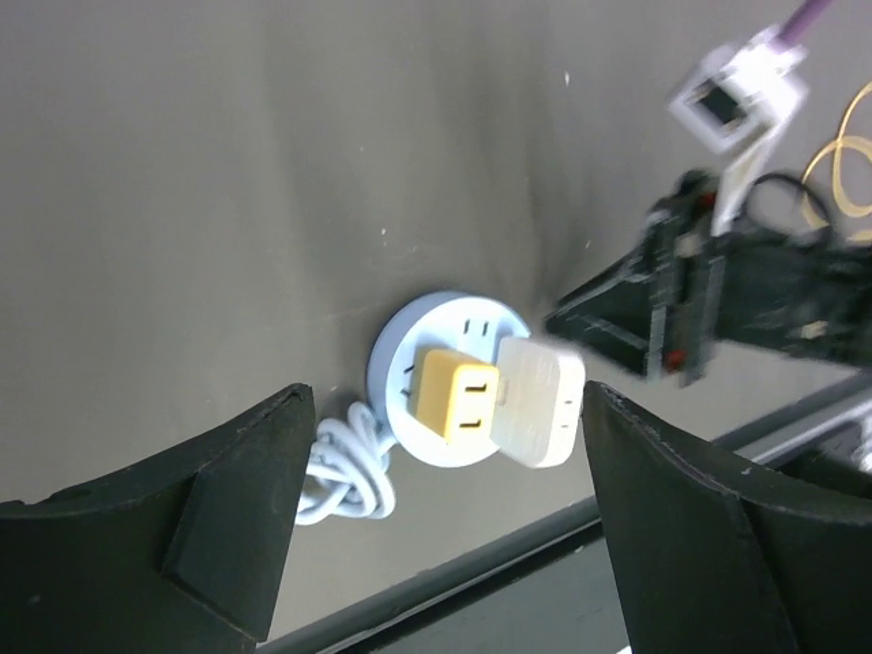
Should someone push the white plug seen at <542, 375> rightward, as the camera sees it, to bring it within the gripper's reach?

no

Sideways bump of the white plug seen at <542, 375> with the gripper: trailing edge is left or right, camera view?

left

